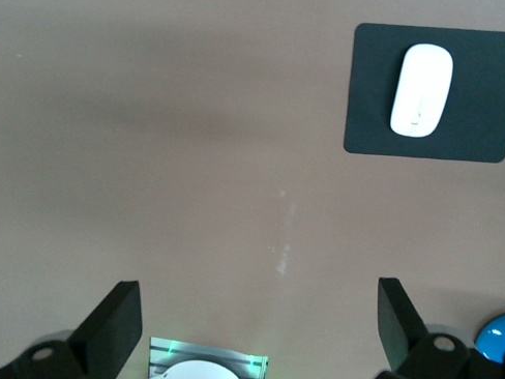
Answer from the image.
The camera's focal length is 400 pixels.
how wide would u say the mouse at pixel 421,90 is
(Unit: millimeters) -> ~60 millimeters
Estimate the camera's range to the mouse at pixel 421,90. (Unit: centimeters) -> ~46.5 centimeters
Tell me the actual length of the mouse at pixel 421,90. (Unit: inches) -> ~4.4 inches
